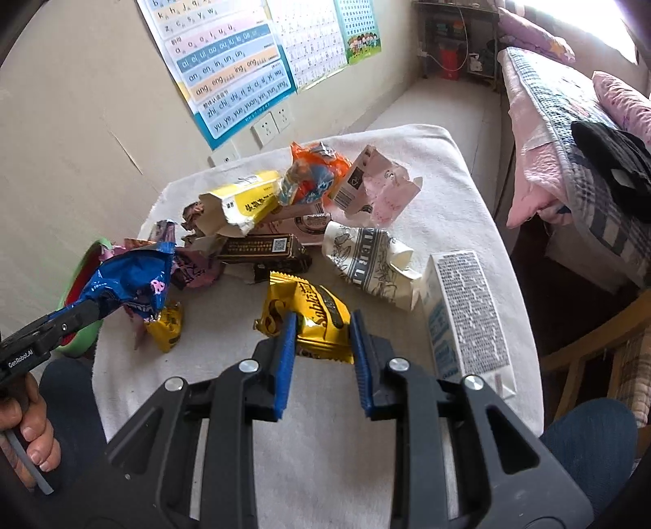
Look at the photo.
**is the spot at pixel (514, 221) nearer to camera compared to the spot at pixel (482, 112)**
Yep.

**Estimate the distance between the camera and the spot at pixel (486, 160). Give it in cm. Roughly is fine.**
91 centimetres.

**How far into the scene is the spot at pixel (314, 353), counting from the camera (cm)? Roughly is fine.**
11 centimetres.

